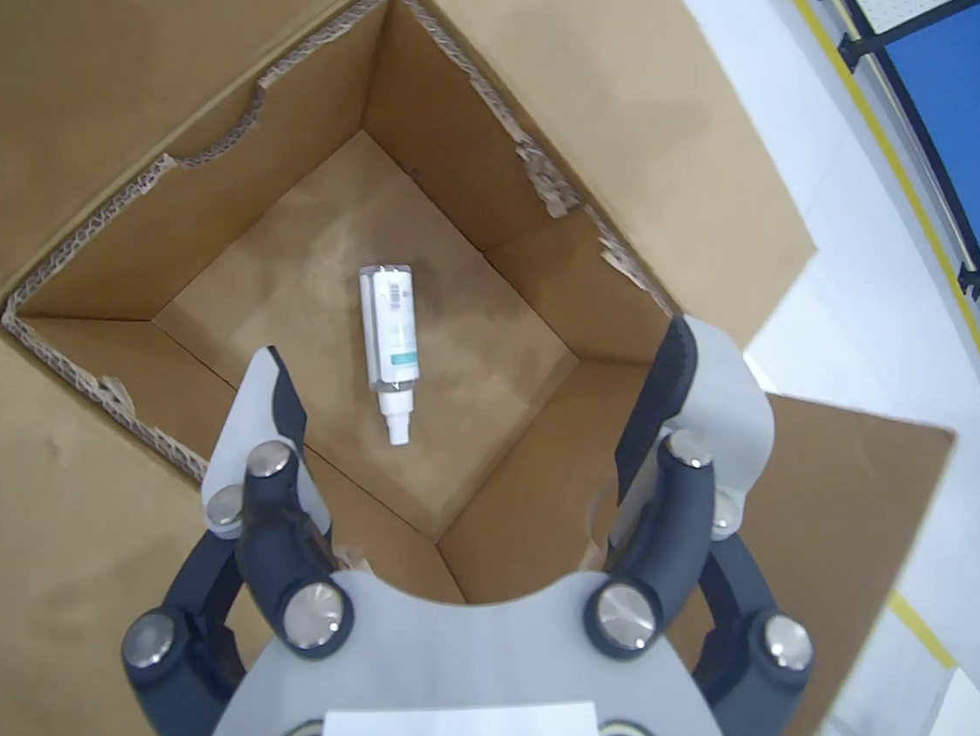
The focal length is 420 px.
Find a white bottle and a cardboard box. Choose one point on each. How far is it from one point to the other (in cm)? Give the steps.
White bottle: pixel (383, 284), depth ≈ 30.2 cm
Cardboard box: pixel (207, 110), depth ≈ 16.2 cm
Offset across the image ≈ 7.3 cm
Depth offset = 30.2 − 16.2 = 14.0 cm
Distance = √(offset across the image² + depth offset²) = √(7.3² + 14.0²) = 15.8 cm
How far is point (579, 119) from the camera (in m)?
0.222
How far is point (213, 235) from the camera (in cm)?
26.2
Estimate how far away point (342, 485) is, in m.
0.312
